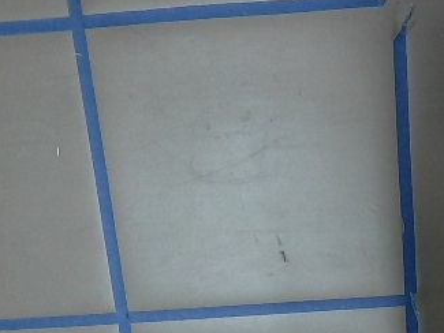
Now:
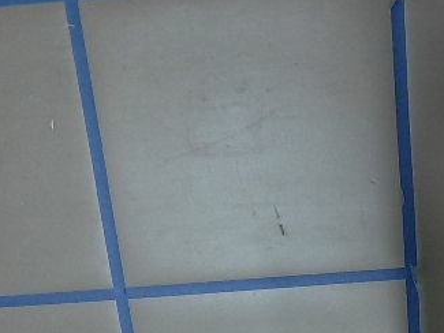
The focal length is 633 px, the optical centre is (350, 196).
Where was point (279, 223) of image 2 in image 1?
[281, 250]
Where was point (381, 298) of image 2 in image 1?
[381, 324]
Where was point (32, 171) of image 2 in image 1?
[37, 196]
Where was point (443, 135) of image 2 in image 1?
[443, 165]
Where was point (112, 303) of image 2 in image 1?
[115, 327]
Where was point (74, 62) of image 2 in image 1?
[80, 90]
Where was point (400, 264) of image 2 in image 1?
[400, 291]
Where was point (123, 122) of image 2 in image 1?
[128, 149]
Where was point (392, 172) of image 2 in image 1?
[393, 201]
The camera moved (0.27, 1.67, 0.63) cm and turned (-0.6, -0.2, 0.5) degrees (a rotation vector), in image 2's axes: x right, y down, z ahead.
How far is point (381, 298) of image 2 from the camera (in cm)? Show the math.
Match in image 1: (381, 324)
Lens distortion: small
With the camera's turn undone = (381, 324) rotated by (0.6, 0.2, -0.5) degrees = (384, 317)
Parallax in y = 317 - 298 = 19 px
Pixels from centre = 317 - 196 = 121 px
Depth = (focal length * move down - pixels from centre * move ahead) / parallax = (633 * 1.67 - 121 * 0.63) / 19 = (1057.11 - 76.23) / 19 = 980.88 / 19 = 51.6 cm
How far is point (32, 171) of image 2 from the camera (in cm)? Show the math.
Match in image 1: (37, 196)
Lens distortion: small
With the camera's turn undone = (37, 196) rotated by (0.6, 0.2, -0.5) degrees = (40, 192)
Parallax in y = 192 - 171 = 21 px
Pixels from centre = 192 - 196 = -4 px
Depth = (focal length * move down - pixels from centre * move ahead) / parallax = (633 * 1.67 - (-4) * 0.63) / 21 = (1057.11 - (-2.52)) / 21 = 1059.63 / 21 = 50.5 cm
